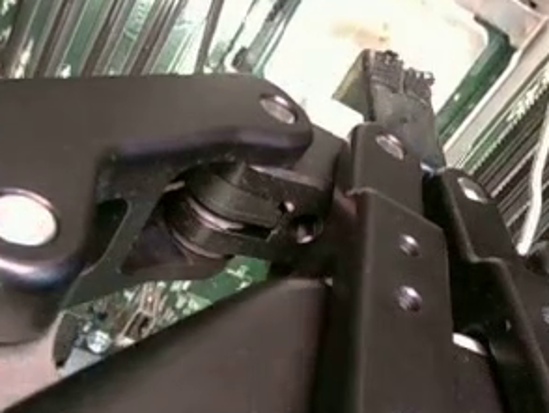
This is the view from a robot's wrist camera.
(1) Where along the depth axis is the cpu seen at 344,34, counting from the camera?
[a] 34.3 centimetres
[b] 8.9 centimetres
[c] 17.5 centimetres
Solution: c
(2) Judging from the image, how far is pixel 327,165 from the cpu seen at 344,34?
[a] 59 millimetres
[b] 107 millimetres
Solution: a
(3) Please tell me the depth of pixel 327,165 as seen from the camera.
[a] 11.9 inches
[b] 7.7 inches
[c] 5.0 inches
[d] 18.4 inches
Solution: c
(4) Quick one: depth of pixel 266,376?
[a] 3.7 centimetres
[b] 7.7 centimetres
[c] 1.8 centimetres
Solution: b
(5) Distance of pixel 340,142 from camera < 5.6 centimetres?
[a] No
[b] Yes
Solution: a
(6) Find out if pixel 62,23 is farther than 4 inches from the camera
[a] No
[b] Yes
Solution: b
